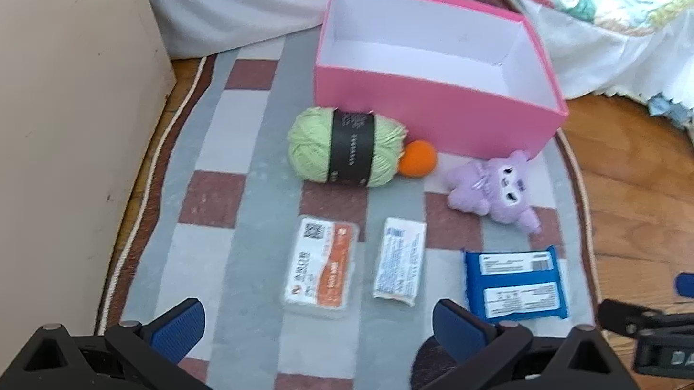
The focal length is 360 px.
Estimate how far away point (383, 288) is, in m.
0.316
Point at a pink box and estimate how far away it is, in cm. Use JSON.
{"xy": [464, 72], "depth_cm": 47.5}
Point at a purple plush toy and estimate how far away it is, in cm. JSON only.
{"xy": [491, 188], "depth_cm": 35.2}
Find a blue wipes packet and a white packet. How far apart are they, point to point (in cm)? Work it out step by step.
Blue wipes packet: pixel (507, 285), depth: about 31.7 cm
White packet: pixel (400, 257), depth: about 32.9 cm
Difference in the image plane: about 11.6 cm
Depth difference = 32.9 - 31.7 = 1.2 cm
Distance = sqrt(difference in the image plane^2 + depth difference^2) = sqrt(11.6^2 + 1.2^2) = 11.7 cm
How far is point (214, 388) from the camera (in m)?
0.291
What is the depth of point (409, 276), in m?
0.321
